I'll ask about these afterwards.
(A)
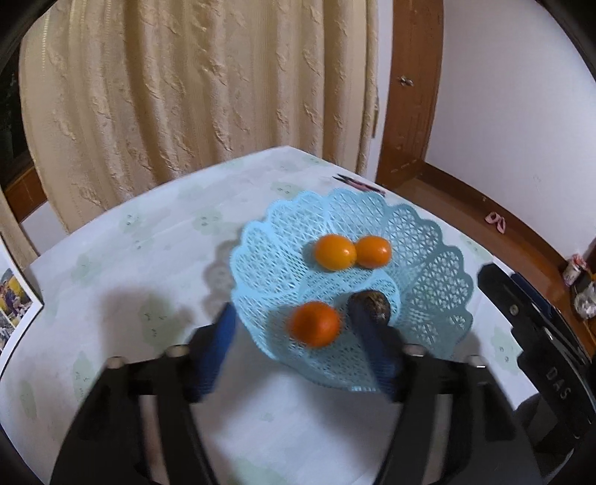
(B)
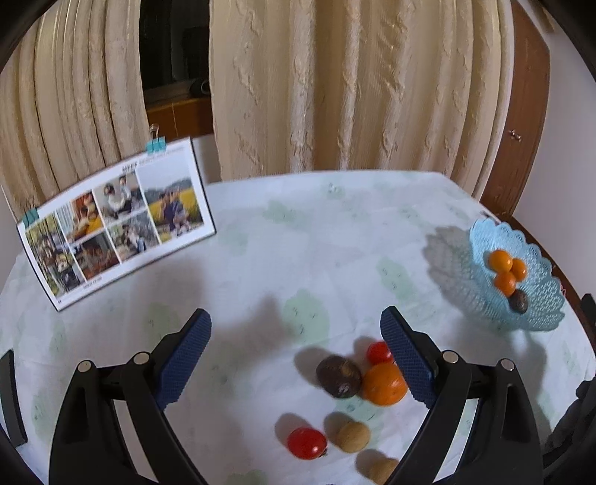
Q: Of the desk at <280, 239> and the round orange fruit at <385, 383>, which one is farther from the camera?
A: desk
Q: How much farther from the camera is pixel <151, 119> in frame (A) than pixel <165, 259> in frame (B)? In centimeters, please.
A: 13.2
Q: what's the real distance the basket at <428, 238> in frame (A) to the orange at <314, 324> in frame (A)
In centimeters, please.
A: 16.1
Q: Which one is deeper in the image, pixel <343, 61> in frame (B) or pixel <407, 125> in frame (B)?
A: pixel <407, 125> in frame (B)
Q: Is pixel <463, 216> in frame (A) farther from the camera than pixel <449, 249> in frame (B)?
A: yep
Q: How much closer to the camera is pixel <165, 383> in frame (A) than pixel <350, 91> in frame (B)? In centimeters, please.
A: 40.7
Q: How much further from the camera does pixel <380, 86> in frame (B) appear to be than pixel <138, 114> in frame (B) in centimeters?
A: 12.4
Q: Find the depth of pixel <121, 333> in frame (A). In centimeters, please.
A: 17.8
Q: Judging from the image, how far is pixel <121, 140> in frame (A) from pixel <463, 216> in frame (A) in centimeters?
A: 237.9
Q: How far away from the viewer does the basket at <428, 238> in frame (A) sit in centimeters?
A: 22.2
